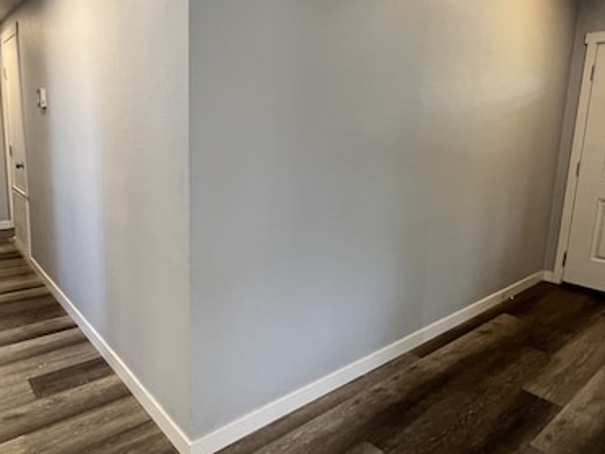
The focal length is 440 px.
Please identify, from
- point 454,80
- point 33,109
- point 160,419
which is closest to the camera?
point 160,419

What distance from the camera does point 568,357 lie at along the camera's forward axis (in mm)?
2796

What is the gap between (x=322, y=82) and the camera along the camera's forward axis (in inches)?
72.7

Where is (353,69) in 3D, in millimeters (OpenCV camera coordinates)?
(218, -709, 1957)

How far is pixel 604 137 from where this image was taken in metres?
3.63

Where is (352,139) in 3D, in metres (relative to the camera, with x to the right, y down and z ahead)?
(0.22, -0.41, 2.04)

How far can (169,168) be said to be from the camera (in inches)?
64.3

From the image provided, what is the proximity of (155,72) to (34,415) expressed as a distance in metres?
1.63

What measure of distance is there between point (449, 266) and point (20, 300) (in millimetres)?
3019

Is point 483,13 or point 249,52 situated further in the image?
point 483,13

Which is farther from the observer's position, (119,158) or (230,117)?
(119,158)

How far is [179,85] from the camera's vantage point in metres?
1.51

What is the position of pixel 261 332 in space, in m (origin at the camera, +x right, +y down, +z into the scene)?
(-0.19, 0.44, 1.91)

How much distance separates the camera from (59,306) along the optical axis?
3070mm

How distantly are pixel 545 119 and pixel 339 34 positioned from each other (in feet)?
7.60

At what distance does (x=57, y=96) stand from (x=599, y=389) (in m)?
3.51

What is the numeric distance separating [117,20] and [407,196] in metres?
1.67

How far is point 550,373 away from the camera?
2607mm

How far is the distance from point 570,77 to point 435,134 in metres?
1.95

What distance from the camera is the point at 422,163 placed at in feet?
8.07

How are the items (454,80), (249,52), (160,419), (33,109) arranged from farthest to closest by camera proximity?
(33,109), (454,80), (160,419), (249,52)

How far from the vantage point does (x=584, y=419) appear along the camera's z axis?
7.39 feet

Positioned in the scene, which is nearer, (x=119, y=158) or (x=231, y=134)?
(x=231, y=134)
